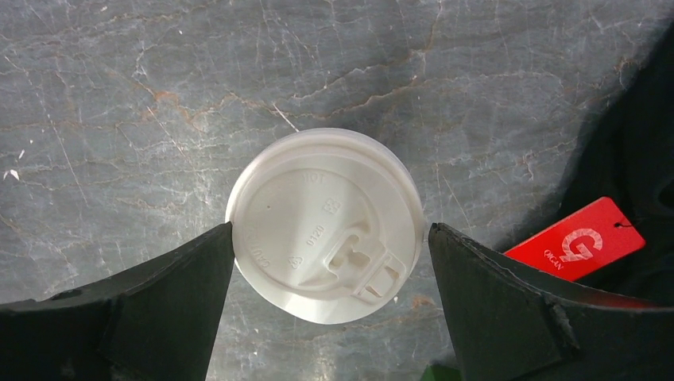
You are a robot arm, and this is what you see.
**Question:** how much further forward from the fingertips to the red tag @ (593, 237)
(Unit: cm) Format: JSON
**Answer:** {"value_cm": 5}

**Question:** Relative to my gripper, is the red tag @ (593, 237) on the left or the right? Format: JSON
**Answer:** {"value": "right"}

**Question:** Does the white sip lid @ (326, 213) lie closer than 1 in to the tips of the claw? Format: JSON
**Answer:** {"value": true}

